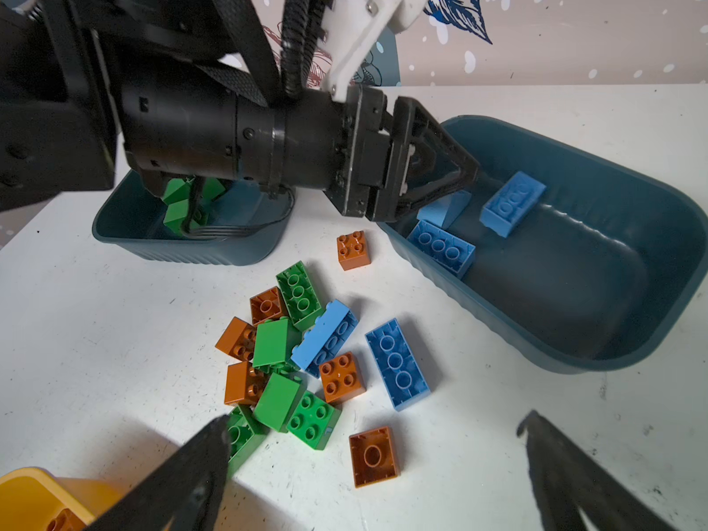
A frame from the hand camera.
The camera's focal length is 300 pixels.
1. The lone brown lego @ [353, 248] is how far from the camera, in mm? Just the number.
326
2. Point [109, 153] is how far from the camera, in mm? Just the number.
137
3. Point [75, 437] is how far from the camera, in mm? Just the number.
337
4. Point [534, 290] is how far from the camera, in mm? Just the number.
261
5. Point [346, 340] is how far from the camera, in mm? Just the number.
297
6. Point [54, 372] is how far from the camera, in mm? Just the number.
391
